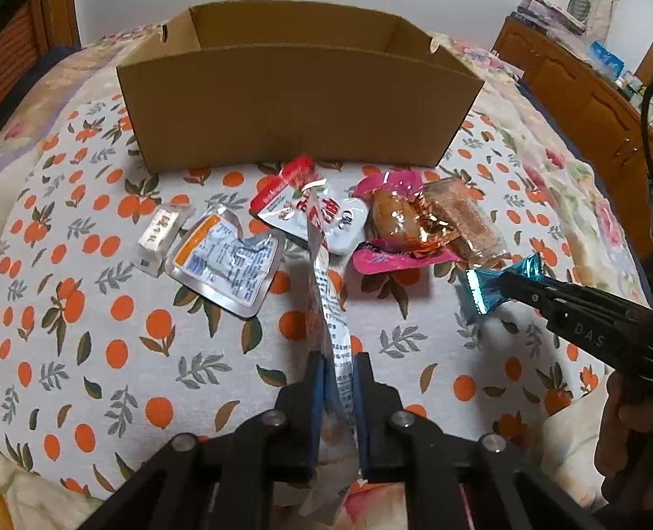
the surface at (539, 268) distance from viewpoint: 7.7 inches
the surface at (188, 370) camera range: 6.7 inches
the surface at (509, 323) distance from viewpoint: 8.9 inches
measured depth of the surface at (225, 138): 9.2 inches
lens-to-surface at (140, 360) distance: 6.5 inches
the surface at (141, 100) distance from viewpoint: 6.8 inches
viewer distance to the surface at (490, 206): 11.8 inches
